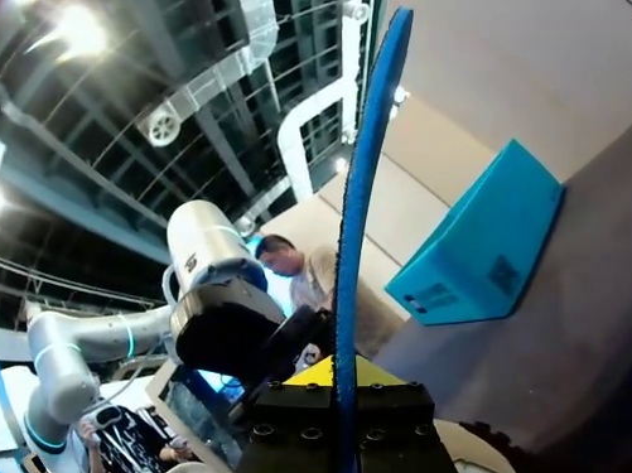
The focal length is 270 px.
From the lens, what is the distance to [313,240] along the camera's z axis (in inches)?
83.64

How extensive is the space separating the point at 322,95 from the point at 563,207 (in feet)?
16.268

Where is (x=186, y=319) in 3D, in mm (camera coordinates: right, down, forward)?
(-93, 56, 165)

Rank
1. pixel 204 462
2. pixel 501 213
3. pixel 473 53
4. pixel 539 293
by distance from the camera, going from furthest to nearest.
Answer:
pixel 204 462 → pixel 473 53 → pixel 501 213 → pixel 539 293

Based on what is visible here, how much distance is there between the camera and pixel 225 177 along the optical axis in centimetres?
540.1

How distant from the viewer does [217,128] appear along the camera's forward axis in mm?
4223

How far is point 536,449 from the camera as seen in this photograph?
0.271ft

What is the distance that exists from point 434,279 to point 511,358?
7.32 inches

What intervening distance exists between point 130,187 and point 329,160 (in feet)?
15.021

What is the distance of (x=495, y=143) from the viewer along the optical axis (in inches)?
51.36

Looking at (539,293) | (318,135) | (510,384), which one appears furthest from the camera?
(318,135)

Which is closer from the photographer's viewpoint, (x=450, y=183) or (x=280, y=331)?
(x=280, y=331)

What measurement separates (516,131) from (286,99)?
14.958 ft

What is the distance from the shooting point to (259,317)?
19.8 centimetres

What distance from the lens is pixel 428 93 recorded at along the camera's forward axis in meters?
1.452

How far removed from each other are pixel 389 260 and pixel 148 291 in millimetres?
5616

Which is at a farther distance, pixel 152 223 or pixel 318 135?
pixel 318 135

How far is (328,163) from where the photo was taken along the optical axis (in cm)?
643.8

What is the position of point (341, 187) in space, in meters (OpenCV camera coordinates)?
(0.228, -0.458, 2.435)

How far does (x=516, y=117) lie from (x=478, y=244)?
128.8 cm

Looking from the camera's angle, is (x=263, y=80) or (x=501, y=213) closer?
(x=501, y=213)

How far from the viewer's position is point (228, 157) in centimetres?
487.7

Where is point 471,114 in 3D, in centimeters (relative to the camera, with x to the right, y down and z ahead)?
(91.2, -77.6, 129.7)
